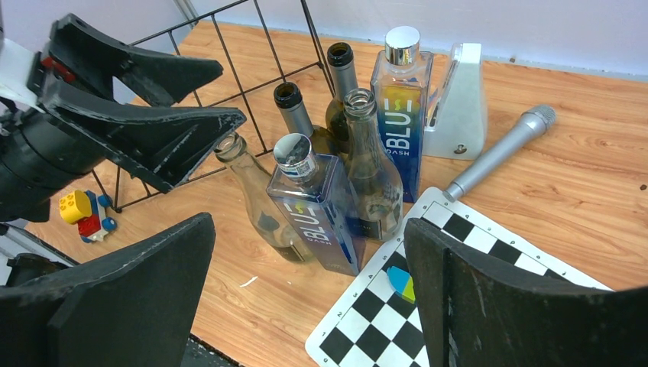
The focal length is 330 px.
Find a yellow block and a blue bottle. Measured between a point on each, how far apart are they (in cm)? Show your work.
Yellow block: pixel (75, 208), depth ≈ 60.4 cm
Blue bottle: pixel (313, 196), depth ≈ 29.2 cm
Gap in the image plane ≈ 45.2 cm
Depth gap = 60.4 − 29.2 = 31.2 cm
Total distance = √(gap in the image plane² + depth gap²) = √(45.2² + 31.2²) = 54.9 cm
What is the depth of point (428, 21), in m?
0.696
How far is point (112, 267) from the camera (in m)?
0.084
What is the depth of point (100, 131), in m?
0.203
